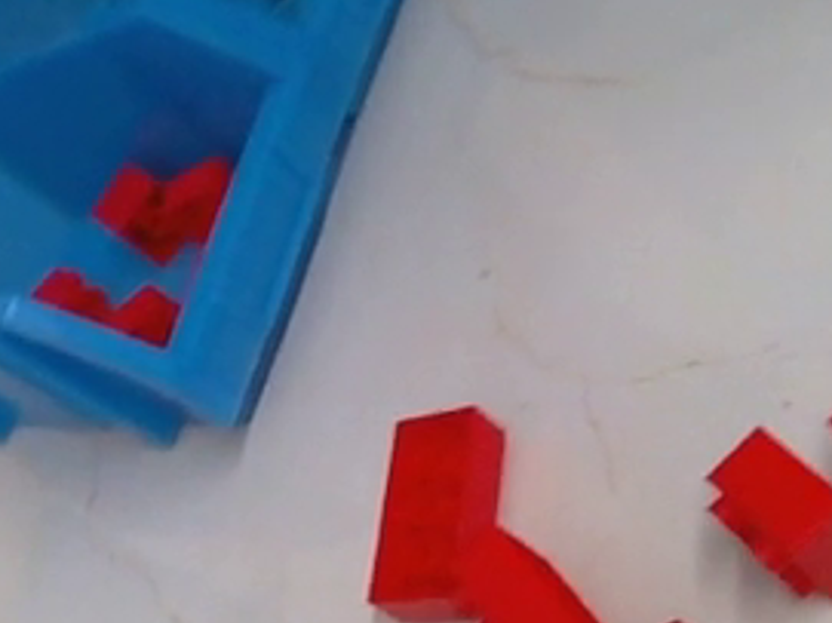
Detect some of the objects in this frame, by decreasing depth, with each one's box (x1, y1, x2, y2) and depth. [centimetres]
1. red toy brick: [34, 267, 111, 322], 58.2 cm
2. red toy brick: [92, 160, 233, 264], 56.9 cm
3. red toy brick: [107, 285, 181, 347], 52.3 cm
4. red toy brick: [368, 408, 503, 623], 37.2 cm

